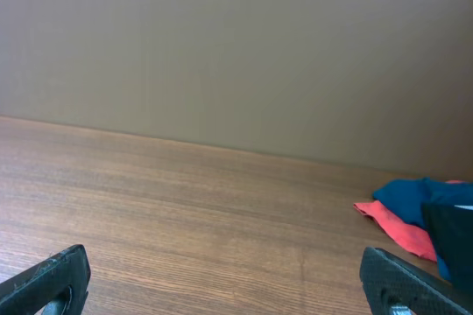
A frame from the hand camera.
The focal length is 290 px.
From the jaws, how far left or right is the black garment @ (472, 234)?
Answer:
0.301 meters right
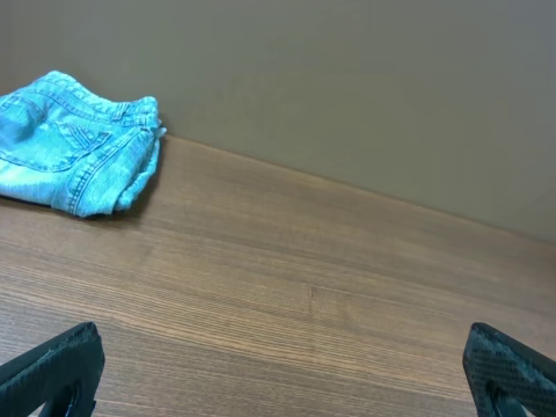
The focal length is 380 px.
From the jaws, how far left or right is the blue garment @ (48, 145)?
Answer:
0.270 meters left
